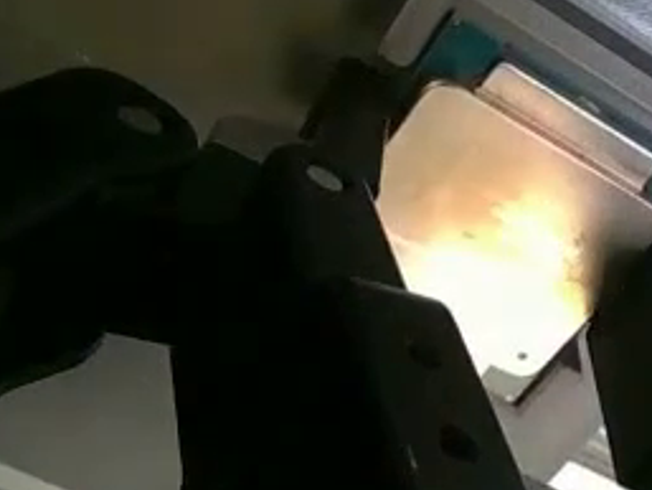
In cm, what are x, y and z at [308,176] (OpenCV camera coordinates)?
(-0.2, -0.8, 11.3)

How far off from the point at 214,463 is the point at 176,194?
0.03 m

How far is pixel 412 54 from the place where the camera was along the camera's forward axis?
0.14 m

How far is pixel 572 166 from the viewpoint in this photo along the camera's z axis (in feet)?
0.46

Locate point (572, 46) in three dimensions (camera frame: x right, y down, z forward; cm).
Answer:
(3.4, -2.7, 13.5)

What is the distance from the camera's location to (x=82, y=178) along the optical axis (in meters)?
0.10

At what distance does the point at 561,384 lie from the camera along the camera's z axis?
17.0cm

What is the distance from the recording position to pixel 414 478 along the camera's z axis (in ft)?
0.24

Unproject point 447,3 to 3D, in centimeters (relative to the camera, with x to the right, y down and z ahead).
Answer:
(1.6, -3.2, 13.2)

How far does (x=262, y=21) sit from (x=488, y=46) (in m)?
0.03

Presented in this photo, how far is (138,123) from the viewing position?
0.365 ft

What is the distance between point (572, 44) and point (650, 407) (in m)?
0.05

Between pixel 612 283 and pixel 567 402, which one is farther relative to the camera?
pixel 567 402

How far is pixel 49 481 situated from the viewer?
0.20m

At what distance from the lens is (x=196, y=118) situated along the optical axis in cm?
15.7

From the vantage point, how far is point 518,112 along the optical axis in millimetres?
138

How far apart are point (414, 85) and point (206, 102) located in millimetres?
34

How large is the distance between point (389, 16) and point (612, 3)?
0.03m

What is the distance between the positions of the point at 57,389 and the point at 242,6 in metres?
0.08
